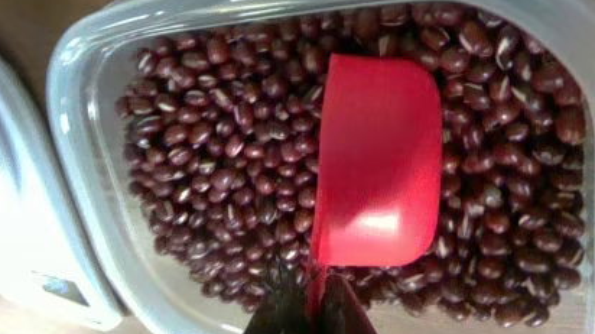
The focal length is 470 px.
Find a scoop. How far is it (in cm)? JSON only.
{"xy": [377, 190], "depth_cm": 10.7}
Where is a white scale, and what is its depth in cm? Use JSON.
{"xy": [19, 229], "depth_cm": 30.9}
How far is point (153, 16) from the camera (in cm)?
11.6
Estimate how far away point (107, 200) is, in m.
0.159
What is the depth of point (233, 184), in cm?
14.5
